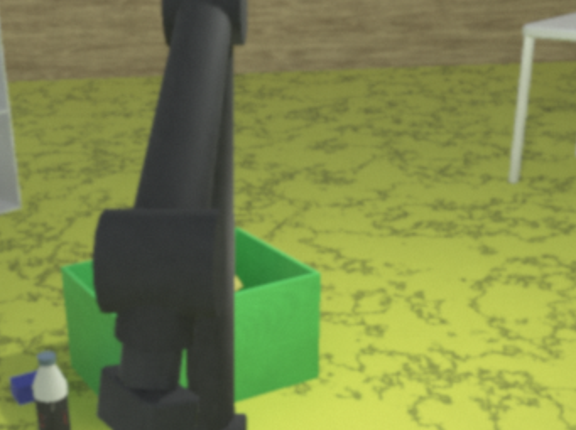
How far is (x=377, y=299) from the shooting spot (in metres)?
2.147

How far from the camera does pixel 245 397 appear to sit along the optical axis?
5.603 ft

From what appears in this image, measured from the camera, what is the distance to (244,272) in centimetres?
195.7

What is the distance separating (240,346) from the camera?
1668 millimetres

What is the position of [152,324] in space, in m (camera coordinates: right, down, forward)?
(-0.113, 0.092, 0.769)

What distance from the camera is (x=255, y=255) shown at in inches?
74.81

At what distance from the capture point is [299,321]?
1.727m

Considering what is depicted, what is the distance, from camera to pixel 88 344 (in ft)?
5.564

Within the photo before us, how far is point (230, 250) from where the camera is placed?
1291 mm

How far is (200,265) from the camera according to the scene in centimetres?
74.8
